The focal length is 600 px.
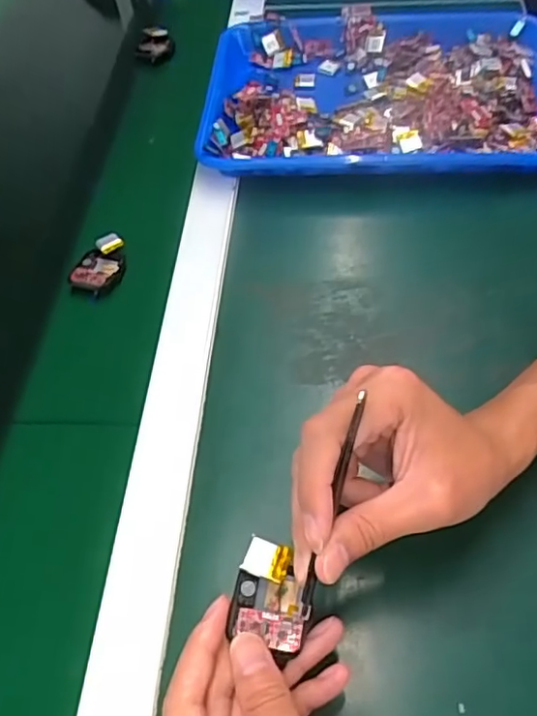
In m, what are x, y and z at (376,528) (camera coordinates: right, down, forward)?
(0.049, 0.078, 0.264)

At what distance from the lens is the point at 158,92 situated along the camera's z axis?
2.428 ft

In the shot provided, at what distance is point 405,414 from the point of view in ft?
0.899

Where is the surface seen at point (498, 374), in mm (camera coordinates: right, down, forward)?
(160, 12, 411)

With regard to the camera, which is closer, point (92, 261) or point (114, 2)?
point (92, 261)

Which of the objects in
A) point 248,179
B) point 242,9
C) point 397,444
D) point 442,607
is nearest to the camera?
point 397,444

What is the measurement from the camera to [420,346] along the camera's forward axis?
0.428m

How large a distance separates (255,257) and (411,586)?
286 mm

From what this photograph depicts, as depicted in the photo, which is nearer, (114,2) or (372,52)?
(372,52)

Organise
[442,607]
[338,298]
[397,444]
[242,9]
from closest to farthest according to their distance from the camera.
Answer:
1. [397,444]
2. [442,607]
3. [338,298]
4. [242,9]

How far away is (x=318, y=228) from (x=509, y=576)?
320 millimetres

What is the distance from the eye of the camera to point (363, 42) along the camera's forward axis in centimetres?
65.3

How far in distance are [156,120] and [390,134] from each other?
0.372 m

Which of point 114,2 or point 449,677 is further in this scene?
point 114,2

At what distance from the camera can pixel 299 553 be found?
0.270 metres

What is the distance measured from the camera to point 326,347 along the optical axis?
43.3 centimetres

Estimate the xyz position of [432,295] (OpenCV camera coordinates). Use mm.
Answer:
(126, -47, 461)

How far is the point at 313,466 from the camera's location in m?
0.256

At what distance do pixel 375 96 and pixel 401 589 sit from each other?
476 mm

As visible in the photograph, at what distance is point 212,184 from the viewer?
560mm

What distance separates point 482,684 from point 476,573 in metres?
0.060

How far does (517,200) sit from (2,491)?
1.730 feet

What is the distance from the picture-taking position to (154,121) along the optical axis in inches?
31.23
